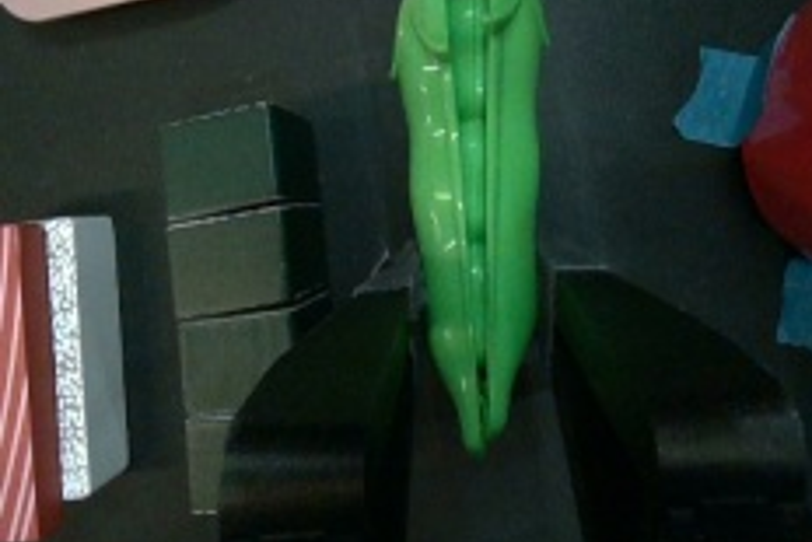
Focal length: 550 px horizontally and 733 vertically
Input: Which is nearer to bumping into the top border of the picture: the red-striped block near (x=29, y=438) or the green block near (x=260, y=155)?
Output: The green block
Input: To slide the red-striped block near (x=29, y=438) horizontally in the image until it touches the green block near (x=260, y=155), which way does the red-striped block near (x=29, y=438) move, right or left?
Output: Right
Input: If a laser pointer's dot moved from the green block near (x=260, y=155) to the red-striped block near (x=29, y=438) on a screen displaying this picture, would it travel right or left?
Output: Left
